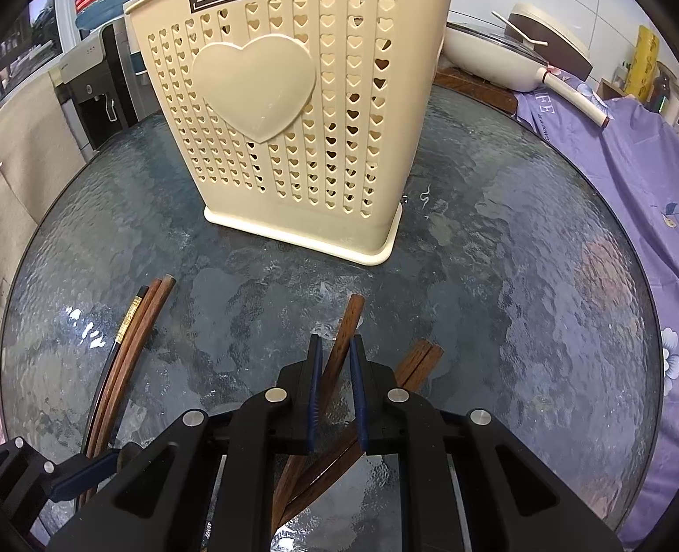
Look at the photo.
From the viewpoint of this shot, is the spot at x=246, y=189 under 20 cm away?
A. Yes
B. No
A. Yes
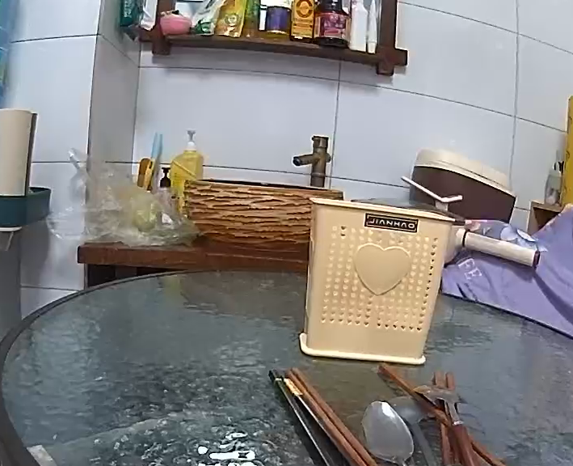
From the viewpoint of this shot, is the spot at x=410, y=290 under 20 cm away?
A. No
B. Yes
A. No
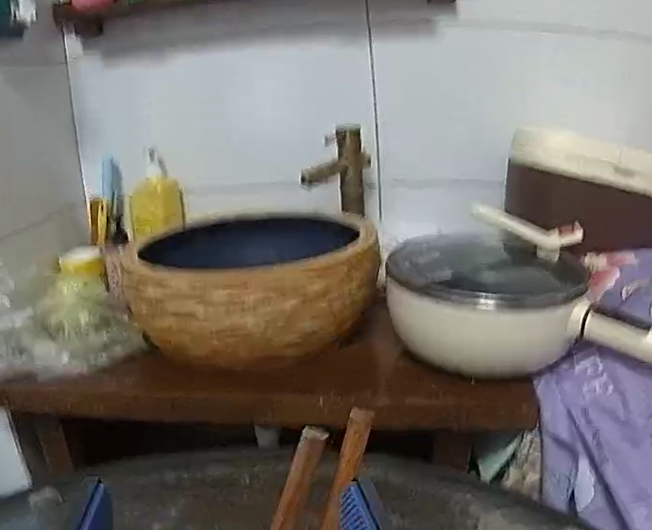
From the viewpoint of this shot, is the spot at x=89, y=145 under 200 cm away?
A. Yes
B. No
A. Yes
